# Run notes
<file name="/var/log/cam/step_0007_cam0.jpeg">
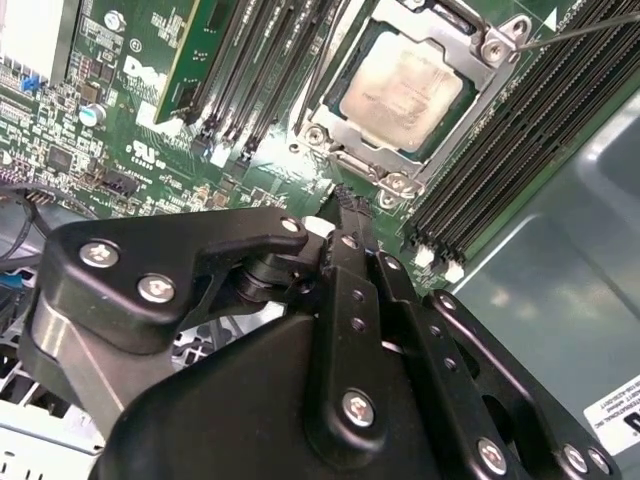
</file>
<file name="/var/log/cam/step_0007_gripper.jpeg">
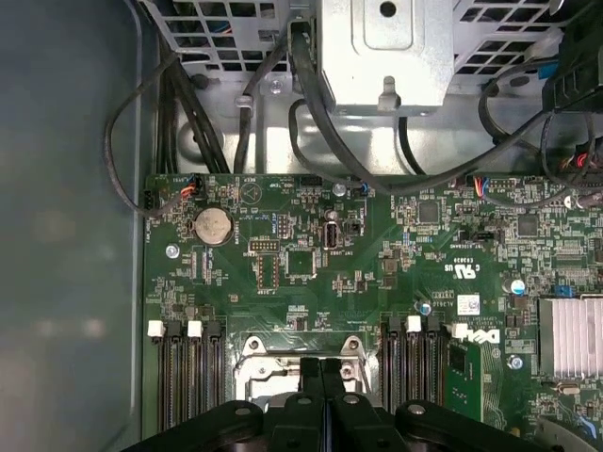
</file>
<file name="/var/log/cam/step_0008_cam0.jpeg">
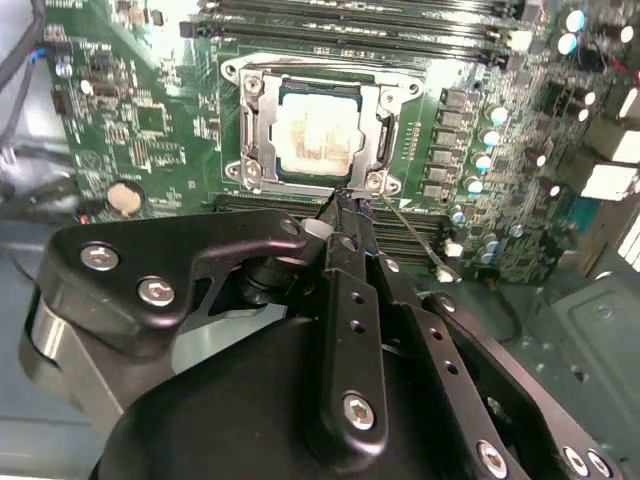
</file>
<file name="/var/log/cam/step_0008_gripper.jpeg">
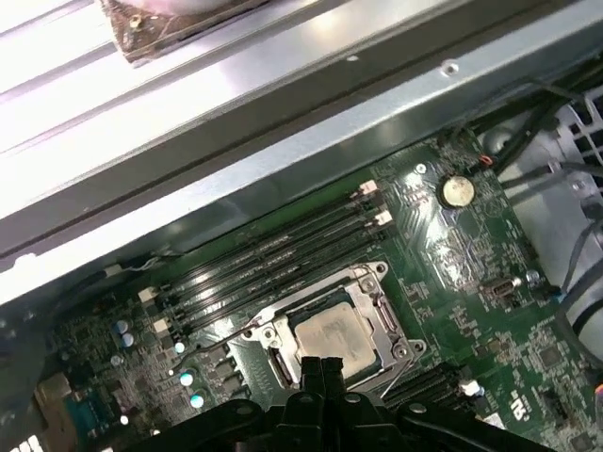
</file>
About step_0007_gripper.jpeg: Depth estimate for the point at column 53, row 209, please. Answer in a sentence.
The distance from the camera to the point at column 53, row 209 comes out to 13.4 centimetres.
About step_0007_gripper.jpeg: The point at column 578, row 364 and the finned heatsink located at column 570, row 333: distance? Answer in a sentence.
The segment joining the point at column 578, row 364 and the finned heatsink located at column 570, row 333 has a length of 1.8 centimetres.
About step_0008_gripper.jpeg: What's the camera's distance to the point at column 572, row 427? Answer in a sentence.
The point at column 572, row 427 lies at roughly 23.7 centimetres from the camera.
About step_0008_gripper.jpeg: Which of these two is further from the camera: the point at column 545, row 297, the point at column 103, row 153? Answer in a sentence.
Comparing the point at column 103, row 153 and the point at column 545, row 297, the more distant object is the point at column 103, row 153.
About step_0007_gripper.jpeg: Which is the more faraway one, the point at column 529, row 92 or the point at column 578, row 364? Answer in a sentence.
Between the point at column 529, row 92 and the point at column 578, row 364, the greater distance from the camera belongs to the point at column 529, row 92.
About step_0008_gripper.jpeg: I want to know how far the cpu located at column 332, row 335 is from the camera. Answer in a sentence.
Looking through the camera, the cpu located at column 332, row 335 is about 22.9 centimetres away.
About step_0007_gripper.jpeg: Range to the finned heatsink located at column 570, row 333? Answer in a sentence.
Measured from the camera, the finned heatsink located at column 570, row 333 is 20.2 centimetres away.
